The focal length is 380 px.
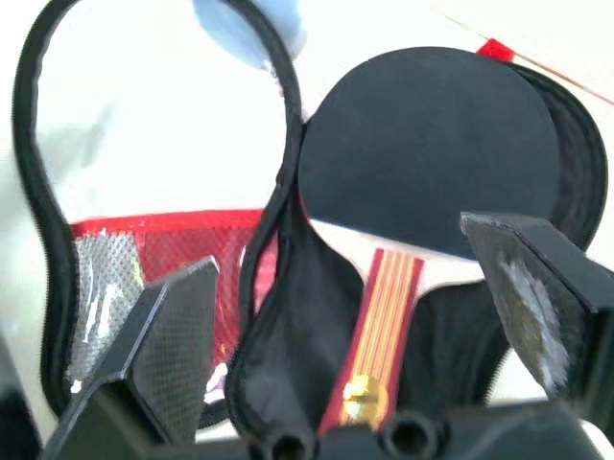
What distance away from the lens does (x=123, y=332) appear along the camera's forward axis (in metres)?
0.07

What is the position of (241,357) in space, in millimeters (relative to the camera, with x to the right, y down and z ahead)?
(-33, 69, 203)

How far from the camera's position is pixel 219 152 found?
10.27 inches

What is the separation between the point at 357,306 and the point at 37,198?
21.7 centimetres

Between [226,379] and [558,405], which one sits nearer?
[558,405]

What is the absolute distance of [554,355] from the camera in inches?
2.71

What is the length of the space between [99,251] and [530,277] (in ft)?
0.77

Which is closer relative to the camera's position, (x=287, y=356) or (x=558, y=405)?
(x=558, y=405)

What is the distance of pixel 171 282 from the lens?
0.08 m

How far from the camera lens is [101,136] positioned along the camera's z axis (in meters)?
0.27

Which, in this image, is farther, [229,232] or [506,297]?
[229,232]

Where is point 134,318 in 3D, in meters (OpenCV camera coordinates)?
(-0.032, 0.017, 0.072)

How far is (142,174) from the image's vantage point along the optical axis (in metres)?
0.26

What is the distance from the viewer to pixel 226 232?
233mm

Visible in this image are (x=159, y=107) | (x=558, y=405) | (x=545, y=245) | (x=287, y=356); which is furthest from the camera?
(x=159, y=107)

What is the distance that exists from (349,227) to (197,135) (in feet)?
0.44

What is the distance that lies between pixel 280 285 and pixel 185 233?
7.1cm

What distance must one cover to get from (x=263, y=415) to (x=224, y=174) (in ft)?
0.49

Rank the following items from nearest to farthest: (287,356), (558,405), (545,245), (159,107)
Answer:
(558,405) → (545,245) → (287,356) → (159,107)

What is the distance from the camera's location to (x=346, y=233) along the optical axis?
215 millimetres

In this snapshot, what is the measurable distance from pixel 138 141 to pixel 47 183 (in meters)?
0.07

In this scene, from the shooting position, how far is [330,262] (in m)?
0.21

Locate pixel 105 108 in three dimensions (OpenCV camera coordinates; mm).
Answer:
(-147, -91, 280)
